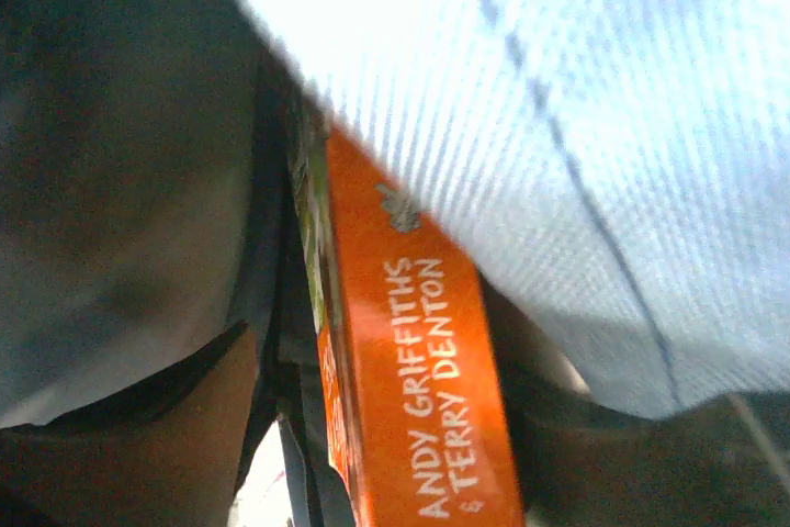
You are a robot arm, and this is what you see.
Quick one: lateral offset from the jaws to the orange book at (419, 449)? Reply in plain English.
Lining my fingers up with the orange book at (419, 449) takes a sideways move of 1.8 centimetres to the right.
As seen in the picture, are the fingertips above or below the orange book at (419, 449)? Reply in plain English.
In the picture, the fingertips are above the orange book at (419, 449).
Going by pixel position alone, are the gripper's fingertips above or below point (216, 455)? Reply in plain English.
In the 2D image, the gripper's fingertips are above point (216, 455).
